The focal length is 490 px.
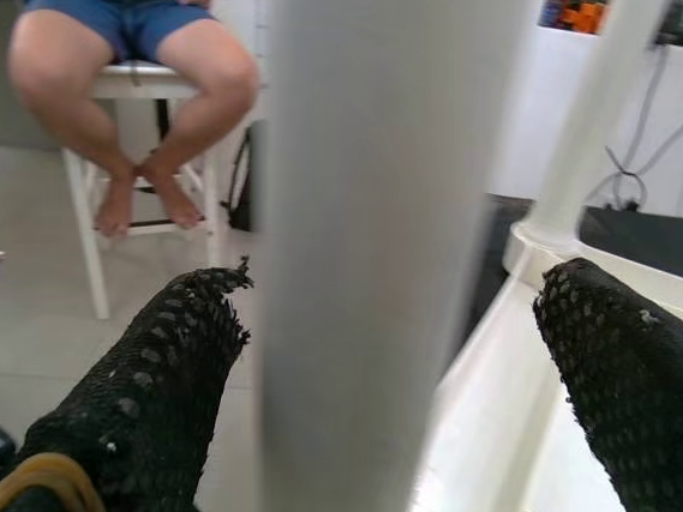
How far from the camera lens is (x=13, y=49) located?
0.833m

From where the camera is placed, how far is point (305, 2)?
0.055m

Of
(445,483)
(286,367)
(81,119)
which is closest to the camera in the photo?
(286,367)

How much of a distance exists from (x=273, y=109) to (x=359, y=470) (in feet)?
0.188

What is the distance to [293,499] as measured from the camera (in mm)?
85

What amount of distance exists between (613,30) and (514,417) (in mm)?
301

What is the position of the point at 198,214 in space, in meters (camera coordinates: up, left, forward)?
(0.094, 0.320, 1.094)

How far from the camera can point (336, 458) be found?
7.8 cm

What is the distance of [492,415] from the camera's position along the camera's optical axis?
26.0 cm

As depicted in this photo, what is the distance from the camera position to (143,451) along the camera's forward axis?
2.39 inches

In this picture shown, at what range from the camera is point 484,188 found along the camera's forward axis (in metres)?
0.065

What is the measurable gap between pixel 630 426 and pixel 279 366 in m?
0.052

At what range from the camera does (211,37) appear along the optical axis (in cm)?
89.6

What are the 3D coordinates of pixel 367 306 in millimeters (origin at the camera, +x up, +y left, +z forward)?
(-7, -4, 68)

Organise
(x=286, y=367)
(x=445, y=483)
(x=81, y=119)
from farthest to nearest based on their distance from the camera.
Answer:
(x=81, y=119)
(x=445, y=483)
(x=286, y=367)

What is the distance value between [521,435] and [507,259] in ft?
0.623

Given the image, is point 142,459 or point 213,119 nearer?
point 142,459

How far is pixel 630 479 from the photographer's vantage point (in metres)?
0.069

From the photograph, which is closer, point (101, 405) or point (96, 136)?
point (101, 405)

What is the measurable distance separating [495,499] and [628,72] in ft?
1.095

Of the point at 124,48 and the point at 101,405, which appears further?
the point at 124,48

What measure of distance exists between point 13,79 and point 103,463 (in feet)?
3.276

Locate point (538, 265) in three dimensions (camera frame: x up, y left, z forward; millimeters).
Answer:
(-8, -156, 383)
